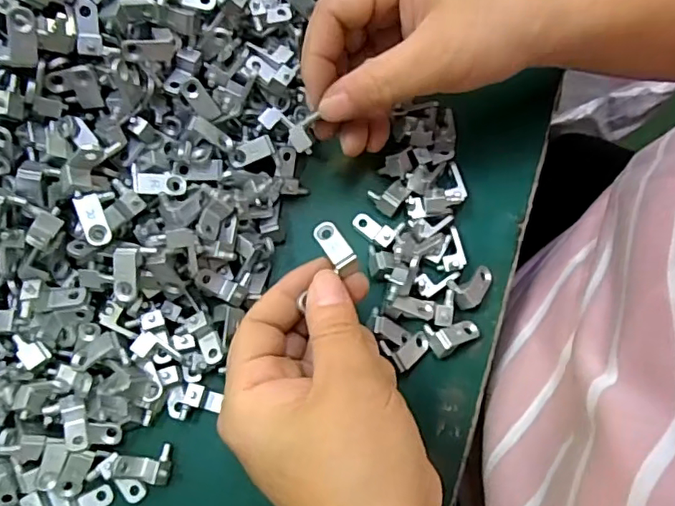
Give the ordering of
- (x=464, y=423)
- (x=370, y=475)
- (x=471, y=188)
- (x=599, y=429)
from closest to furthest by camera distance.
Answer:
(x=370, y=475) → (x=599, y=429) → (x=464, y=423) → (x=471, y=188)

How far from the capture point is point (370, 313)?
27.7cm

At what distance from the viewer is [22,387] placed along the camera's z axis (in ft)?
0.806

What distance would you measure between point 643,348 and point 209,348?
178mm

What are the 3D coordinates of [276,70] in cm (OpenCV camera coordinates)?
(-3.0, -8.9, 27.5)

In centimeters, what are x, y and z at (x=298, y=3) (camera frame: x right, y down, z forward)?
(-2.1, -13.3, 29.9)

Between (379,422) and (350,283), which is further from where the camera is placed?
(350,283)

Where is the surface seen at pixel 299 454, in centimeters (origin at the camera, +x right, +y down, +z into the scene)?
(-1.2, 6.7, 18.8)

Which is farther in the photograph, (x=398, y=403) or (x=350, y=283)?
(x=350, y=283)

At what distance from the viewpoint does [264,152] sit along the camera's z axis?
0.279m

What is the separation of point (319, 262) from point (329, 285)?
0.041 ft

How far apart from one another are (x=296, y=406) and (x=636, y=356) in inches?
4.85

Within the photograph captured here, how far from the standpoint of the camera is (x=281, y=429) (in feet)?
0.639

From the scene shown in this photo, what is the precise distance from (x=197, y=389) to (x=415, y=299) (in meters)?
0.110

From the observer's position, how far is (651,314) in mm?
204

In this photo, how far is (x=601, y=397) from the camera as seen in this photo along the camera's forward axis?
21.1 centimetres

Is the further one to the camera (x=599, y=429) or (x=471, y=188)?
(x=471, y=188)

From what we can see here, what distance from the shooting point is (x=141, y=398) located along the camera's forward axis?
254mm

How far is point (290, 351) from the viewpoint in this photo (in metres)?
0.240

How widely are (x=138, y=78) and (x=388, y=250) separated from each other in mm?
141

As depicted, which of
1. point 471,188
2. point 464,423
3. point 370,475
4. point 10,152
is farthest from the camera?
point 471,188

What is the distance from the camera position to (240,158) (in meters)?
0.281

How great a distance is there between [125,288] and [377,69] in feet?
0.460
